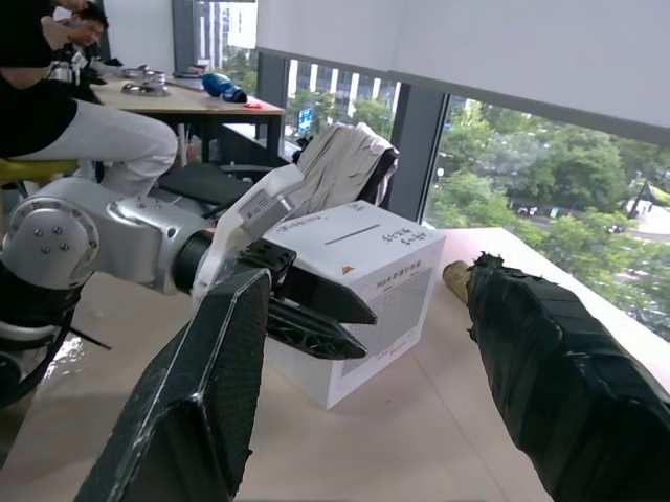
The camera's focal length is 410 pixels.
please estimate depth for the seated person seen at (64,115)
The seated person seen at (64,115) sits 1.049 meters from the camera.
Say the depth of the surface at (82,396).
In this image, the depth of the surface at (82,396) is roughly 0.375 meters.
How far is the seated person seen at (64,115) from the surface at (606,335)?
From the seated person seen at (64,115) to the surface at (606,335) it is 1.263 meters.
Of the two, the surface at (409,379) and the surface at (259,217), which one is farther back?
Ranking the surface at (409,379) and the surface at (259,217) by depth, the farther comes out as the surface at (409,379).
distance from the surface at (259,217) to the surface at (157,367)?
From the surface at (259,217) to the surface at (157,367) it is 0.175 meters.
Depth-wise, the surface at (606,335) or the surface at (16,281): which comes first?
Comparing how far the surface at (606,335) and the surface at (16,281) are from the camera, the nearer is the surface at (606,335).
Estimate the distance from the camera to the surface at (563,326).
The surface at (563,326) appears at a camera distance of 0.070 meters.
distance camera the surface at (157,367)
In camera coordinates, the surface at (157,367) has a depth of 0.067 meters.
